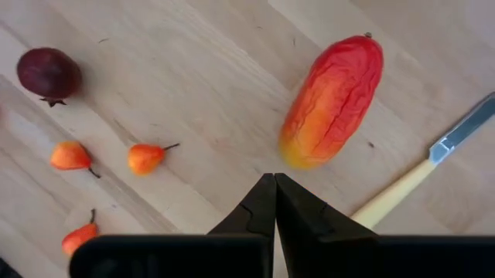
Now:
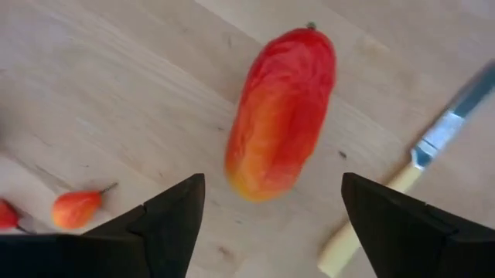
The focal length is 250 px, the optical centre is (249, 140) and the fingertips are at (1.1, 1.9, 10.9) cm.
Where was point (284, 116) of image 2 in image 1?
[340, 100]
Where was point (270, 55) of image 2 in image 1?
[335, 52]
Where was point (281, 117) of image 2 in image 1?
[337, 100]
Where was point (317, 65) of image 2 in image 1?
[370, 64]
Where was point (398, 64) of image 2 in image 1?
[427, 78]
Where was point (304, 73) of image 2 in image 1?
[359, 69]
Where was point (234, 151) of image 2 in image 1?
[293, 123]
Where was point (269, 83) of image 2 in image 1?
[332, 72]
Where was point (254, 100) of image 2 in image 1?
[317, 84]
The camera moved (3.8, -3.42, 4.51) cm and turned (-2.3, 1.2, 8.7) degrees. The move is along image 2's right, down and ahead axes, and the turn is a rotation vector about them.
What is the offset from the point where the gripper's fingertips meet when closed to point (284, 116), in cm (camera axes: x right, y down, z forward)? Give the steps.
In image 1: (340, 100)
Lens distortion: small
Without the rotation = (340, 100) rotated by (2.3, -1.2, -8.7) degrees = (327, 77)
Disparity in x = 327 − 284 = 43 px
Pixels from centre = 327 − 249 = 78 px
Depth = (focal length × move right − pixels from centre × move ahead) ÷ disparity = (250 × 3.8 − 78 × 4.51) ÷ 43 = (950 − 351.78) ÷ 43 = 598.22 ÷ 43 = 13.9 cm
Right of the camera = (x − centre x) × depth ÷ focal length = (284 − 249) × 13.9 ÷ 250 = 1.9 cm
Down from the camera = (y − centre y) × depth ÷ focal length = (116 − 140) × 13.9 ÷ 250 = -1.3 cm
From the fingertips = (right, down, depth) − fingertips = (1.9, -1.3, 13.9) − (1.1, 1.9, 10.9) = (0.8, -3.2, 3.0) cm
Is that point where the fingertips would close? no
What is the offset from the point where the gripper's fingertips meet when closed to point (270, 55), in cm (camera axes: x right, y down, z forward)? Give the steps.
In image 1: (335, 52)
Lens distortion: small
Without the rotation = (335, 52) rotated by (2.3, -1.2, -8.7) degrees = (315, 29)
Disparity in x = 315 − 270 = 45 px
Pixels from centre = 315 − 249 = 66 px
Depth = (focal length × move right − pixels from centre × move ahead) ÷ disparity = (250 × 3.8 − 66 × 4.51) ÷ 45 = (950 − 297.66) ÷ 45 = 652.34 ÷ 45 = 14.5 cm
Right of the camera = (x − centre x) × depth ÷ focal length = (270 − 249) × 14.5 ÷ 250 = 1.2 cm
Down from the camera = (y − centre y) × depth ÷ focal length = (55 − 140) × 14.5 ÷ 250 = -4.9 cm
From the fingertips = (right, down, depth) − fingertips = (1.2, -4.9, 14.5) − (1.1, 1.9, 10.9) = (0.1, -6.8, 3.6) cm
Is that point where the fingertips would close? no
